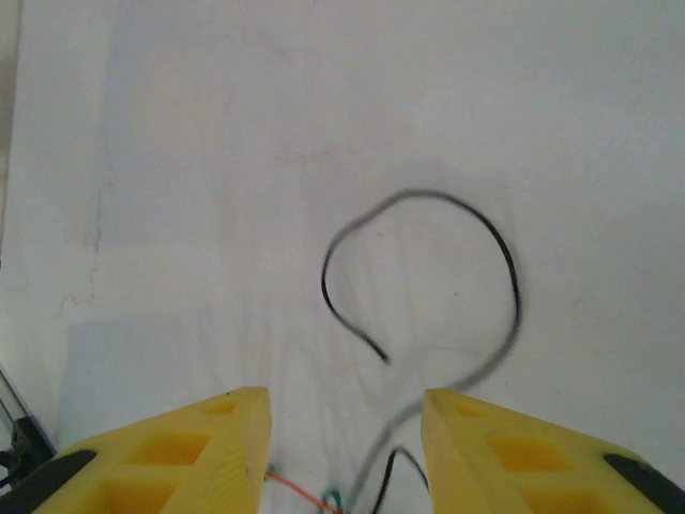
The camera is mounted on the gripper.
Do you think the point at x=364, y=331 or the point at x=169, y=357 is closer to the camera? The point at x=364, y=331.
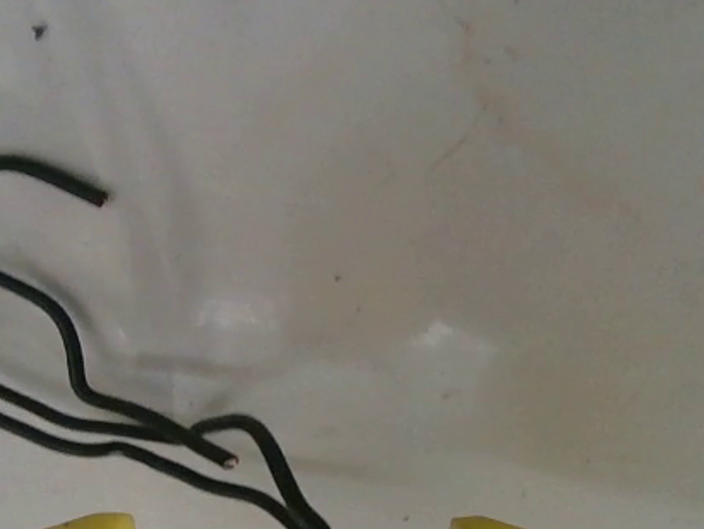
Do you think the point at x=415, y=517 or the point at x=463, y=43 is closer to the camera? The point at x=463, y=43.
